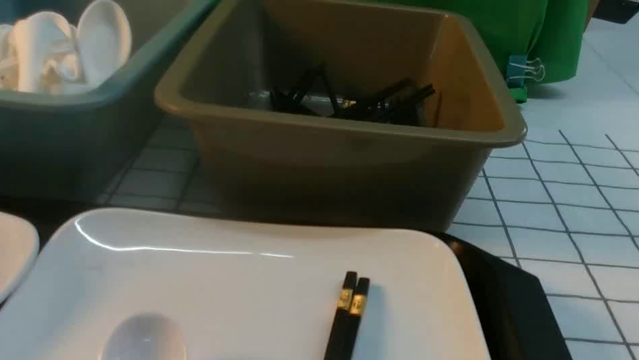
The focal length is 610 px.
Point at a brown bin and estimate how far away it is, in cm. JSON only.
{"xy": [312, 170], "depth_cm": 39.4}
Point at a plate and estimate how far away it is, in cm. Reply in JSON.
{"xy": [240, 279], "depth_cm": 35.8}
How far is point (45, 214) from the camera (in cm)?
39.2
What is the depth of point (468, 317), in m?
0.336
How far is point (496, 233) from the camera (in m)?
0.457
